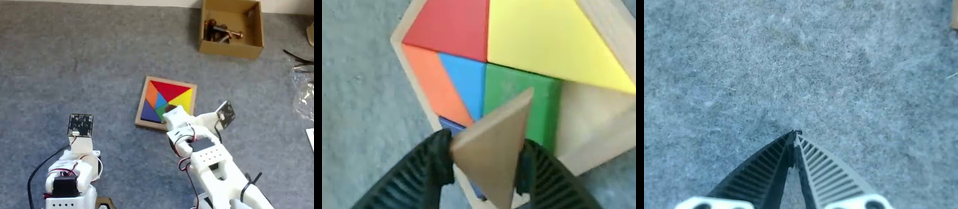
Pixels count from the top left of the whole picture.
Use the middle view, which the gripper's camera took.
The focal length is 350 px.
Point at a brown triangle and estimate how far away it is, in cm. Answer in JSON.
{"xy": [495, 135], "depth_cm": 11.2}
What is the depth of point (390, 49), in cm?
23.3
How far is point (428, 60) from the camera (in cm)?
18.8
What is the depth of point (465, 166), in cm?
11.7
